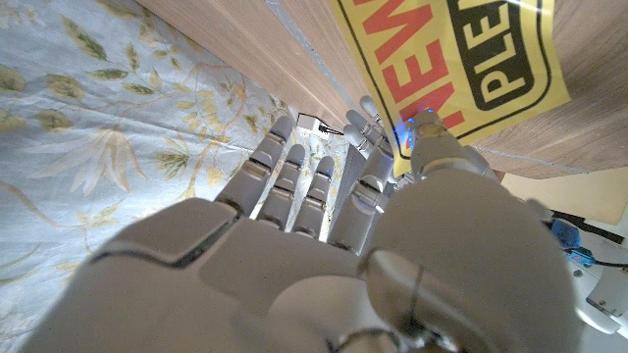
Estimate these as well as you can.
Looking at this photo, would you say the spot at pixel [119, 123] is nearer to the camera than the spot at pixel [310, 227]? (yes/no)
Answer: no
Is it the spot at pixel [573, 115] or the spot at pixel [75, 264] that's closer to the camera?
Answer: the spot at pixel [573, 115]
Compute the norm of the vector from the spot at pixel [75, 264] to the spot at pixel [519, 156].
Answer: ~84.6 cm
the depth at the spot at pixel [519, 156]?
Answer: ~47.0 cm
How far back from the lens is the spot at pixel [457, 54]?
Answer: ~11.8 cm
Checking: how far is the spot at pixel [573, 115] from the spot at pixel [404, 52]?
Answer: ~29.2 cm
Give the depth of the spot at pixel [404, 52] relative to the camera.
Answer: ~12.0 cm
